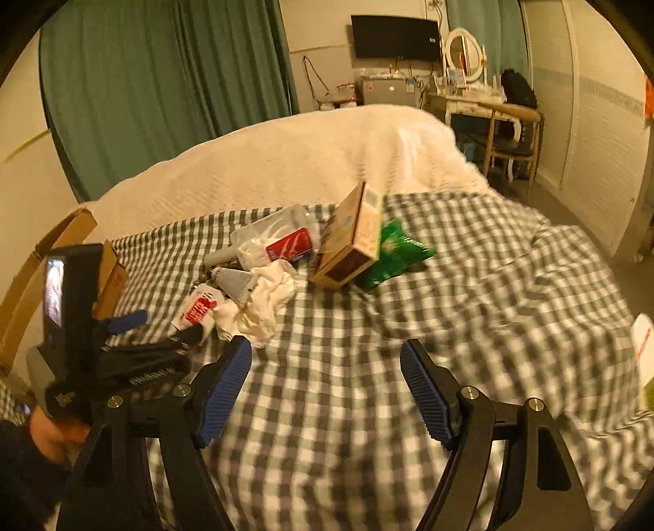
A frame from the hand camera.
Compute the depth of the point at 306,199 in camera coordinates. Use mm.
375 millimeters
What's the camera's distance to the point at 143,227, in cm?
39.5 centimeters
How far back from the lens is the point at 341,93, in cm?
150.6 centimeters
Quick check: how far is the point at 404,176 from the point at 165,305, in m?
0.393 meters
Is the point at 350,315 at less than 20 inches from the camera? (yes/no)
yes
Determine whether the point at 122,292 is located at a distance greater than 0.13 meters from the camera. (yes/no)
yes
